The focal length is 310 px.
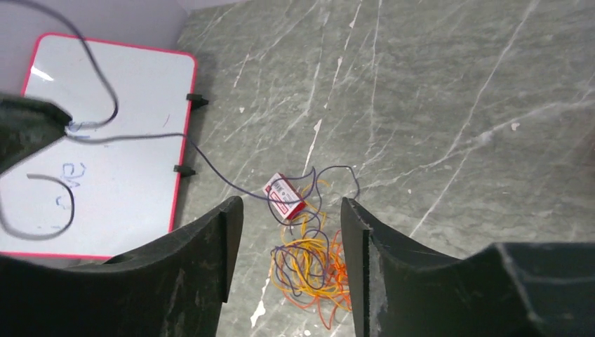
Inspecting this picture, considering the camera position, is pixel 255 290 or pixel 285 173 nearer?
pixel 255 290

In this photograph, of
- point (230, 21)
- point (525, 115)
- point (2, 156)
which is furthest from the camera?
point (230, 21)

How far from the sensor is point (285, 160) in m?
0.500

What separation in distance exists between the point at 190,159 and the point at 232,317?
0.316 meters

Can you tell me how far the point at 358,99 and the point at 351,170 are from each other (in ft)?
0.375

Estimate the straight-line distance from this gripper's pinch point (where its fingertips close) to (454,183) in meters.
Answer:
0.288

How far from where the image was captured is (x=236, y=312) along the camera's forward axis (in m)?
0.454

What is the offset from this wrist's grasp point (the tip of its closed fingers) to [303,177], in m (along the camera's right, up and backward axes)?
(0.006, 0.003, -0.324)

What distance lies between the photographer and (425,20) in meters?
0.456

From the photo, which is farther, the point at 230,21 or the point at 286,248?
the point at 230,21

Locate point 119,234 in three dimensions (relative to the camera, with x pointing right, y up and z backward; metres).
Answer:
(-0.328, -0.121, -0.540)

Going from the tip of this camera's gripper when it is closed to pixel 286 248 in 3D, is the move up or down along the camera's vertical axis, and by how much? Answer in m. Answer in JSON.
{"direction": "down", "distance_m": 0.101}

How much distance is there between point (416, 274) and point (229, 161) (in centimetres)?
53.4

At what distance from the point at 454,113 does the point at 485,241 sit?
163mm

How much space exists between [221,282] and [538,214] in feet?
1.135

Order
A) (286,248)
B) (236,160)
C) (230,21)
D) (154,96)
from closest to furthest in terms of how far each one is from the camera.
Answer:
(286,248) < (236,160) < (154,96) < (230,21)

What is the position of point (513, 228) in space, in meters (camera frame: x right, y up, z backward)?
(0.226, -0.066, -0.324)

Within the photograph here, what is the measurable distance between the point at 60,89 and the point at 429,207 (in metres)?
0.676

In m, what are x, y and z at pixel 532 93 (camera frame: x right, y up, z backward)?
(0.272, 0.088, -0.356)

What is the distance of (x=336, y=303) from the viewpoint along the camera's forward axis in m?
0.389

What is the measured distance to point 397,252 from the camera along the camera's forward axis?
0.078 metres

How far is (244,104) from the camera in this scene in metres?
0.590

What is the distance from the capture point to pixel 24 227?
512 mm

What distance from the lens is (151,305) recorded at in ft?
0.201

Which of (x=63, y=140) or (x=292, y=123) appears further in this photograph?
(x=63, y=140)

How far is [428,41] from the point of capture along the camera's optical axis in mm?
444

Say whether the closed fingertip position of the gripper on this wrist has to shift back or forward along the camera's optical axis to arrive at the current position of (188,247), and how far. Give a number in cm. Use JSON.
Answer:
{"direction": "back", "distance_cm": 6.3}
